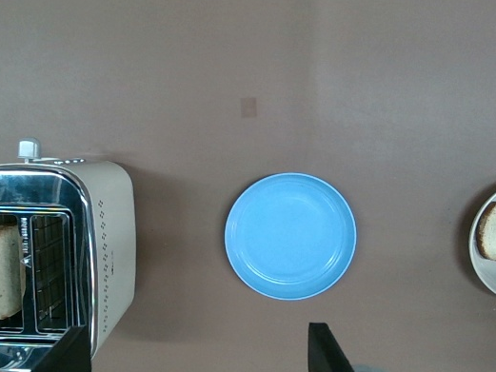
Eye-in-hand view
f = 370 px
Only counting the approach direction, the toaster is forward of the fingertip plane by 24.2 cm.
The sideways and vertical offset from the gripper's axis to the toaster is 15.9 cm to the left and 2.5 cm up.
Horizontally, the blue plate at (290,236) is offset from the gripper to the right.
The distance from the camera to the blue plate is 57.8 cm.
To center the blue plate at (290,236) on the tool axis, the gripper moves 11.3 cm to the right and 4.1 cm down.
